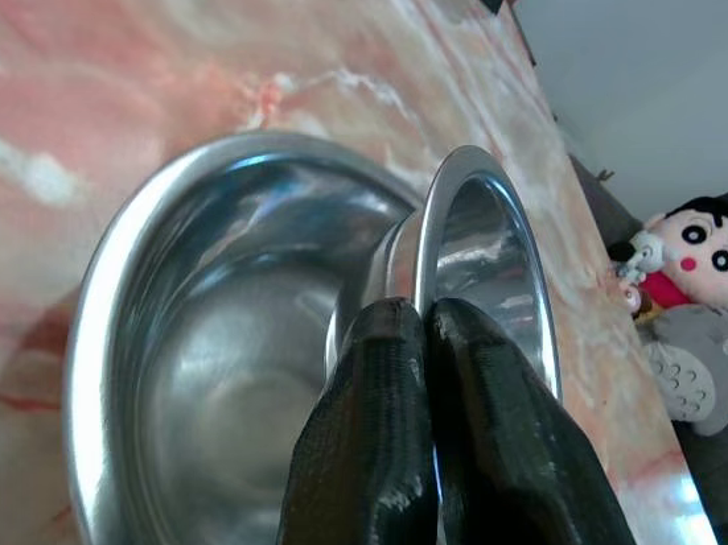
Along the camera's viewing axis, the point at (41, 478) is twelve centimetres out.
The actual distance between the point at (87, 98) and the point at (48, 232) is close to five centimetres.
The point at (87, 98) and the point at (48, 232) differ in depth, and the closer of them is the point at (48, 232).
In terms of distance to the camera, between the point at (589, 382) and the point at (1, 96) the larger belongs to the point at (589, 382).
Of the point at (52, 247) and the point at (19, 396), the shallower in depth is the point at (19, 396).
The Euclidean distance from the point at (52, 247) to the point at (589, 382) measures thirty-two centimetres.
